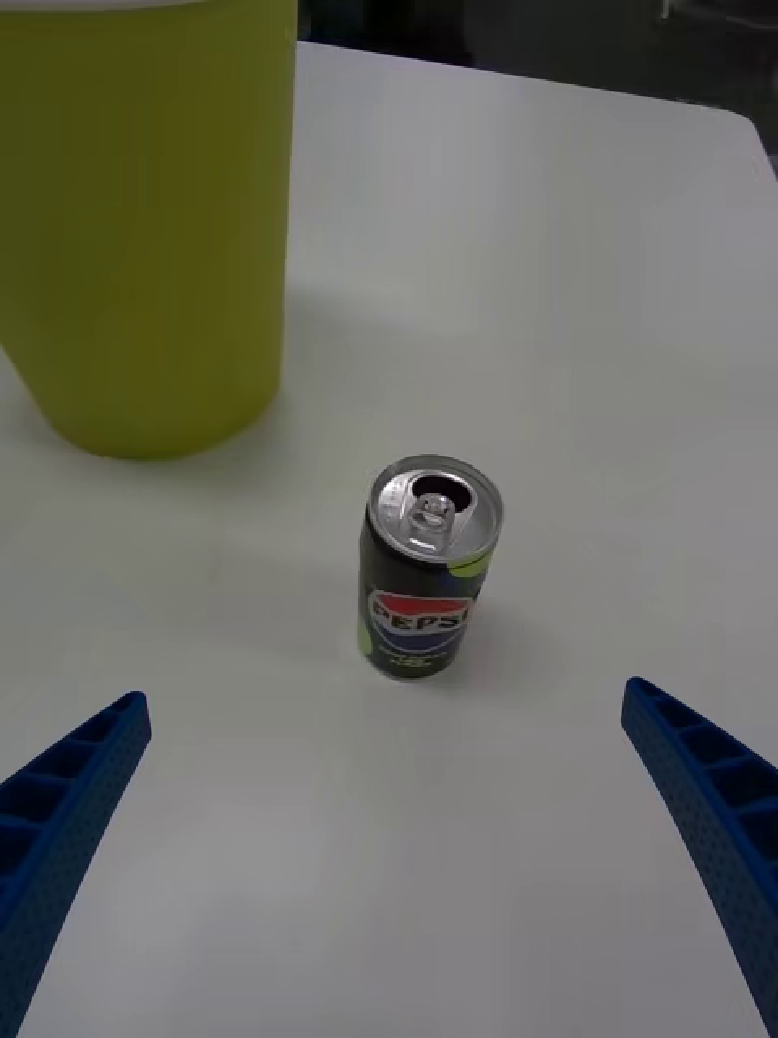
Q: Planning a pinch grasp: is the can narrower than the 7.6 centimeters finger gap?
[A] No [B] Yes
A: [B] Yes
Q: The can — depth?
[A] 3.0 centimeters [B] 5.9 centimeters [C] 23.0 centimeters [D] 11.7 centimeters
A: [C] 23.0 centimeters
